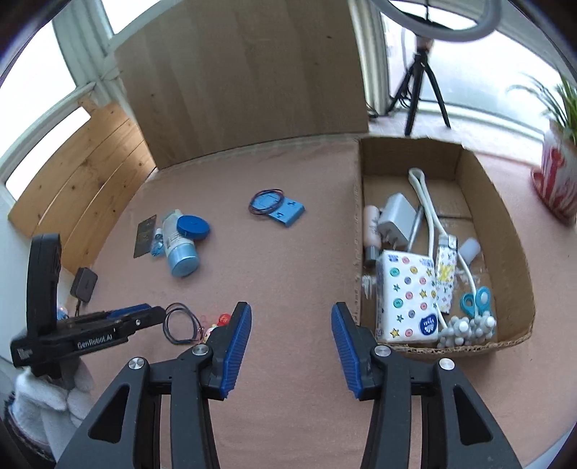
the spot at [355, 240] distance from viewpoint	0.25 m.
distance from camera to the spot at [290, 174]	0.35 m.
more distant of the spot at [360, 424] / the spot at [268, 135]	The spot at [268, 135].
the spot at [192, 172] distance from viewpoint	0.45 m.
the spot at [360, 424] ↔ the spot at [192, 172] distance	0.53 m.
the spot at [215, 93] distance to camera	0.37 m.
camera depth of the spot at [305, 364]	0.19 m.
